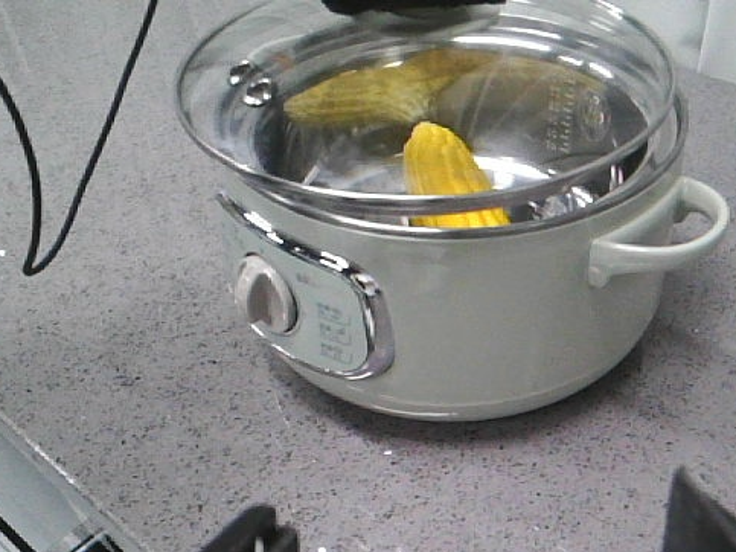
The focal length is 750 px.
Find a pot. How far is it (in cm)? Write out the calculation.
Position in the image: (482, 328)
Edge pixels: (221, 210), (729, 210)
Apparent span = 729 − 221 = 508 px
Actual span ≈ 23.4 cm
Depth = focal length × actual span ÷ apparent span = 750 × 23.4 ÷ 508 = 34.5 cm
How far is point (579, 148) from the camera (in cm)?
45.8
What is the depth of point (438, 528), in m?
0.36
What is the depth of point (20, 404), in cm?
42.0
